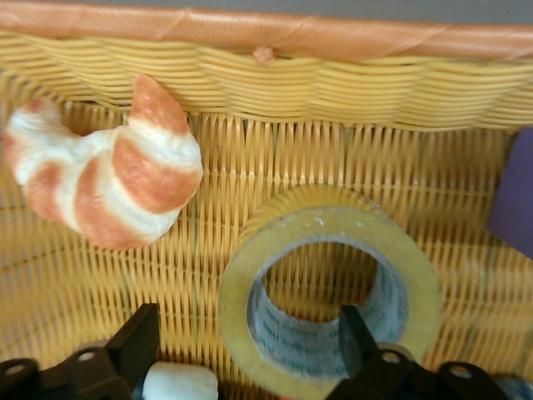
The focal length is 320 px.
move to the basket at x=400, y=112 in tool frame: right 3.0 inches, up 4.2 inches, forward 0.3 inches
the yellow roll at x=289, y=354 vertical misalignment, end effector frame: down 1.0 inches
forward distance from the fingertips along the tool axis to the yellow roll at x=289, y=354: 0.7 inches
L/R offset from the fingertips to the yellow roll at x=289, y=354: right 0.9 inches
